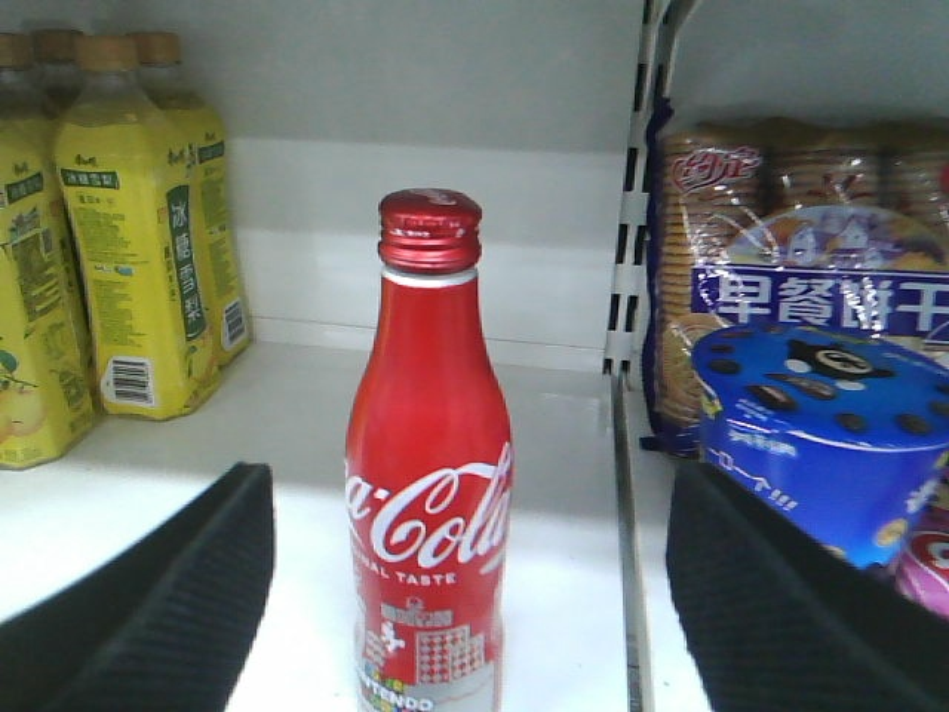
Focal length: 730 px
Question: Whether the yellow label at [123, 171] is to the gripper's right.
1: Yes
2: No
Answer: 2

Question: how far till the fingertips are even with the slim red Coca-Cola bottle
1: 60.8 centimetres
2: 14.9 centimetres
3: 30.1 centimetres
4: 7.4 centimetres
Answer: 4

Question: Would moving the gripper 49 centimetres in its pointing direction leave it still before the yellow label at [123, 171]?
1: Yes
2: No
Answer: 2

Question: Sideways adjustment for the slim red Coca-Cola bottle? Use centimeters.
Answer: 1.1 centimetres left

